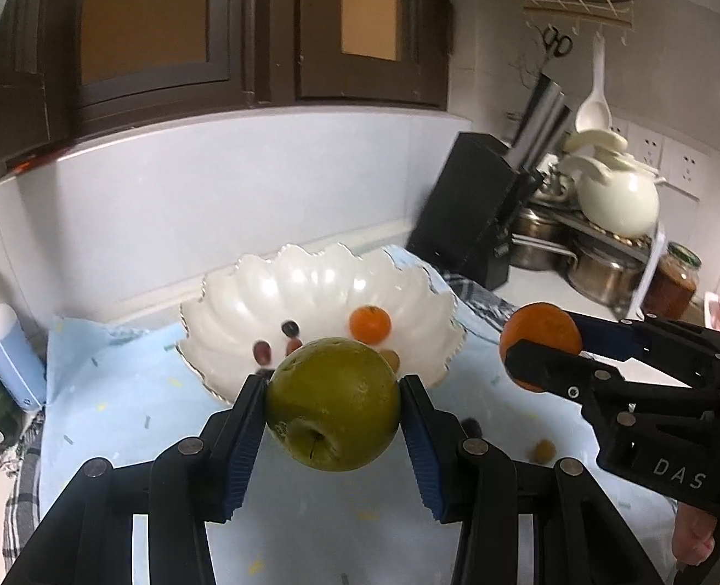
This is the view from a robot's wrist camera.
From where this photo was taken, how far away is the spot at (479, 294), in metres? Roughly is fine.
That's 0.49 metres.
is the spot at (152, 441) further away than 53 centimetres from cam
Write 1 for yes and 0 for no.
0
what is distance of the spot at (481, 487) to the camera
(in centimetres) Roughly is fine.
The camera is 6 centimetres from the spot at (481, 487).
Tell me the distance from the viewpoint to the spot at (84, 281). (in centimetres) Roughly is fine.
Roughly 29 centimetres.
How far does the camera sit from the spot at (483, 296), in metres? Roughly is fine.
Its depth is about 0.48 metres.
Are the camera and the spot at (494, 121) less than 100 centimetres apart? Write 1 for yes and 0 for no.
1
